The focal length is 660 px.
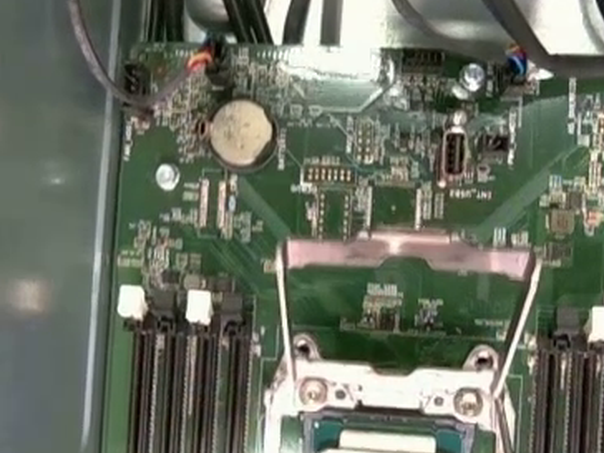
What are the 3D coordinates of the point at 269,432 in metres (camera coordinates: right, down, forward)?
(-0.010, 0.064, 0.200)

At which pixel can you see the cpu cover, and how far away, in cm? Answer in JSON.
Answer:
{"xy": [409, 253], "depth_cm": 19.6}

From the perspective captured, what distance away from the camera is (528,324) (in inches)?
7.71

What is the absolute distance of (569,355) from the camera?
0.627ft

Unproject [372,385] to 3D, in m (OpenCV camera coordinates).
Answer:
(0.021, 0.047, 0.191)

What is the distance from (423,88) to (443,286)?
62mm

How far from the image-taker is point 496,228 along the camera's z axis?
0.201 metres

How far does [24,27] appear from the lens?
0.524ft

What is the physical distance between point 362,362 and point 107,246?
0.289 ft

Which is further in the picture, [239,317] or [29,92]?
[239,317]

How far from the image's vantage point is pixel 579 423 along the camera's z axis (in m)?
0.190

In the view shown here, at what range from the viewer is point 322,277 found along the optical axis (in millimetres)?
204

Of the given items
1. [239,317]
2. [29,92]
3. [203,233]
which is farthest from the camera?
[203,233]

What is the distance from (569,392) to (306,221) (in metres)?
0.095

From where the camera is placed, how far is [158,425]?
0.204 metres

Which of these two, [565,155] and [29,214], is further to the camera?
[565,155]

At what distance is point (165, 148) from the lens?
0.702 feet

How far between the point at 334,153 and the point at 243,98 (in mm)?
33
